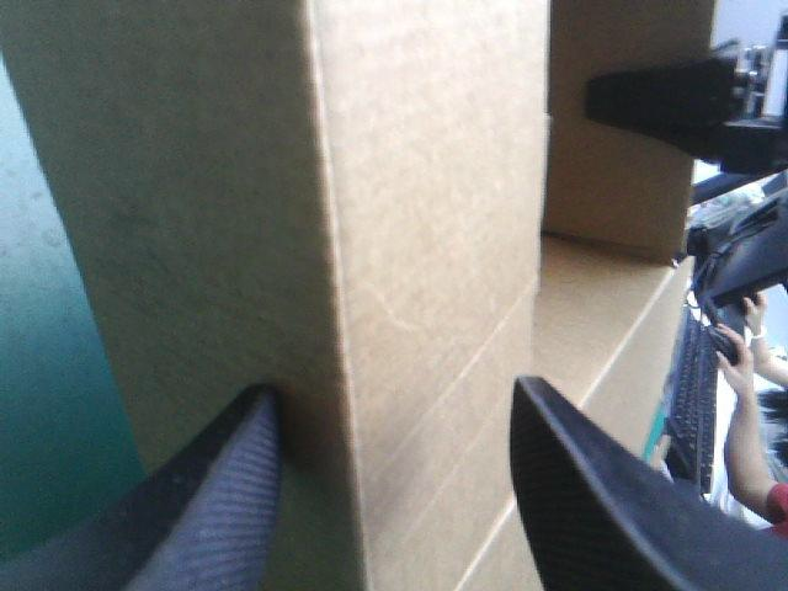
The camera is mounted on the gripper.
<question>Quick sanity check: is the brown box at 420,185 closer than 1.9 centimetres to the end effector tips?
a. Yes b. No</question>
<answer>b</answer>
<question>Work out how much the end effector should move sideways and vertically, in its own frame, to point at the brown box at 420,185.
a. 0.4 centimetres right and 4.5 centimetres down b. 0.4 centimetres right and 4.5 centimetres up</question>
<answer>b</answer>
